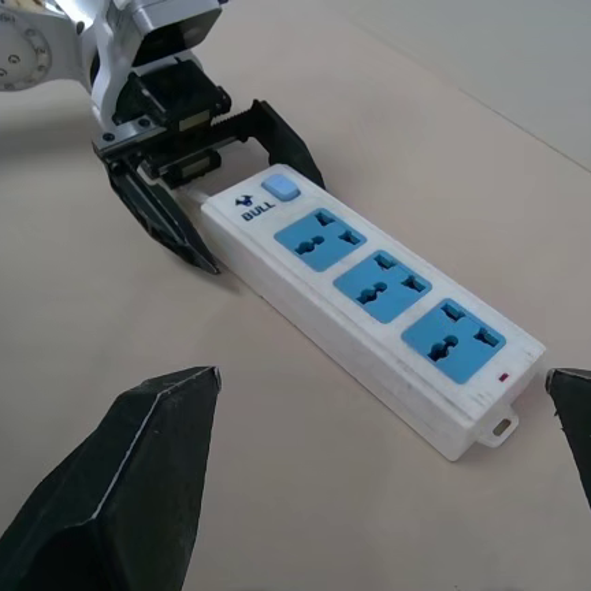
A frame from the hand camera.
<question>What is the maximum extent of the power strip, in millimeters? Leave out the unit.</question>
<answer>182</answer>
